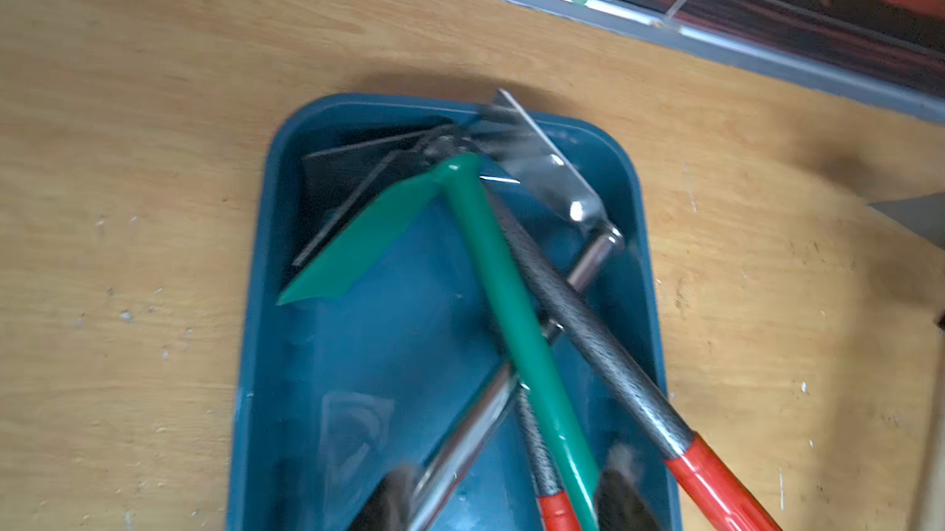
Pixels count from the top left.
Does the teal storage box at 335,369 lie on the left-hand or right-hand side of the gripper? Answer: left
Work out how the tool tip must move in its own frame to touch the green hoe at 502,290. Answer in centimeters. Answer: 0.7 to the right / 3.7 down / 14.0 forward
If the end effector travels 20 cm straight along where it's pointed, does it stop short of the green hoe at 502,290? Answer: no
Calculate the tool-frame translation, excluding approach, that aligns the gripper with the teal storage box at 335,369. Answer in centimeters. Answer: 10.8 to the left / 11.0 down
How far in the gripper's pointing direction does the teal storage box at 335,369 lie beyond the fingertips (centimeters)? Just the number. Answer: 16.2
